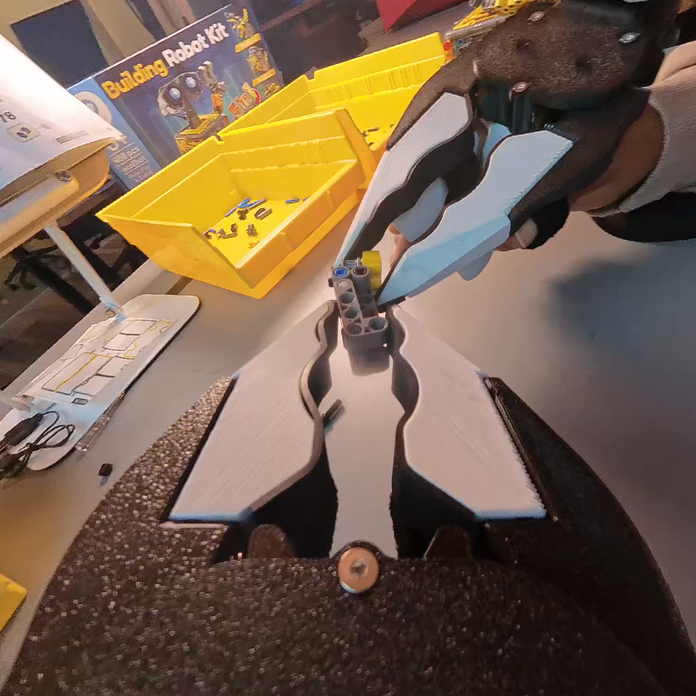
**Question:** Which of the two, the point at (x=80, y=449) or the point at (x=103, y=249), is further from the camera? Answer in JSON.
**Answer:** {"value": "point at (x=103, y=249)"}

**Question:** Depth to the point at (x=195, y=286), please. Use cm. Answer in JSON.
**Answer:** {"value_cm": 47.7}

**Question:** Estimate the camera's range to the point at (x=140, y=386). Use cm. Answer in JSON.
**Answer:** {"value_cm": 37.3}

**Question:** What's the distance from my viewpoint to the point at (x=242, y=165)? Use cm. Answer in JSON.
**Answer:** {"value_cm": 55.9}

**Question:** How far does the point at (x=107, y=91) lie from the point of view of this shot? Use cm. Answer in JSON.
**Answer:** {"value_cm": 51.1}

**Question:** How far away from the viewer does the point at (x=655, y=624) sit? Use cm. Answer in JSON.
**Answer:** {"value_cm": 4.8}

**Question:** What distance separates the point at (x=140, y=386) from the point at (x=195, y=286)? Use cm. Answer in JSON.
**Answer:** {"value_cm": 15.8}

